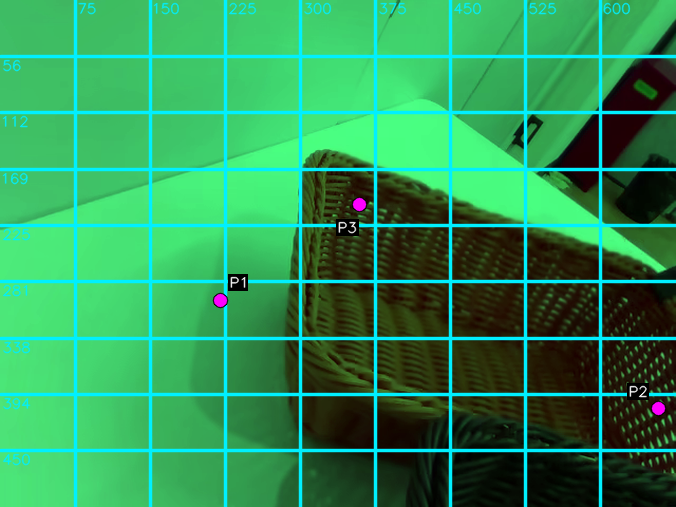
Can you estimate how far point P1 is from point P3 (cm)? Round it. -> I'd say 12 centimetres.
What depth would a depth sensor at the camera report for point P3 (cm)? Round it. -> Point P3 sits about 45 centimetres away.
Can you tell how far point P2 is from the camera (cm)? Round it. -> Maybe 44 centimetres.
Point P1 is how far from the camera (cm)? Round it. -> Point P1 sits about 42 centimetres away.
